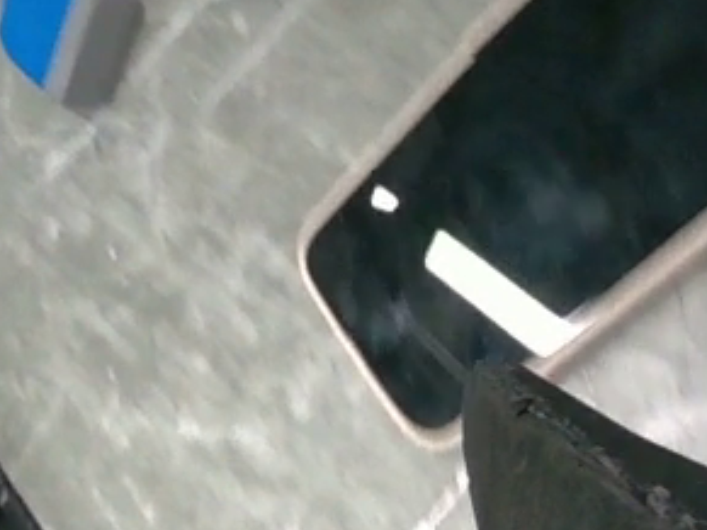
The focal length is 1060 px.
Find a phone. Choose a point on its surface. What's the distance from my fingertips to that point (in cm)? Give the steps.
Where the fingertips would meet: at (175, 376), depth ≈ 14.9 cm
Phone: at (679, 59), depth ≈ 23.4 cm
Forward = object depth - fingertip depth = 23.4 - 14.9 = 8.5 cm
Right of the fingertips ≈ 10.9 cm
Down from the fingertips ≈ -6.0 cm
Total distance = √(forward² + right² + down²) = √(8.5² + 10.9² + (-6.0)²) = 15.1 cm
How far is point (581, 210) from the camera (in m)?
0.251
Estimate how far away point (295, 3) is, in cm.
32.2
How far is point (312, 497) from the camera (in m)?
0.328
